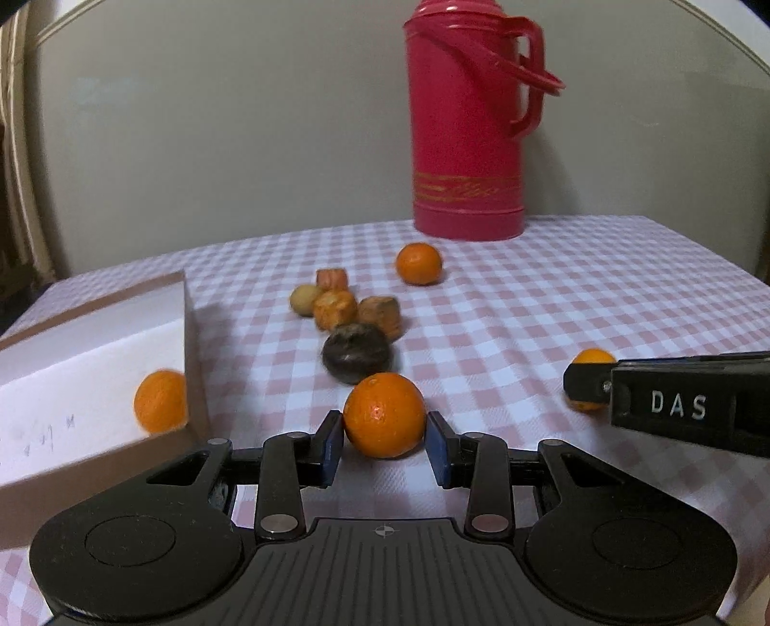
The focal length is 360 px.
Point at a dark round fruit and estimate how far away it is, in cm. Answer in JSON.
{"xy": [356, 350], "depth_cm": 19.9}
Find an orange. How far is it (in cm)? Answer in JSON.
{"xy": [383, 416], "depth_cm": 13.9}
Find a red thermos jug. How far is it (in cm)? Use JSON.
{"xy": [469, 72], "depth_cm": 31.3}
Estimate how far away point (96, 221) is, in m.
0.484
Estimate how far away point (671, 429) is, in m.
0.083
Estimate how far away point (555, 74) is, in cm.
42.6
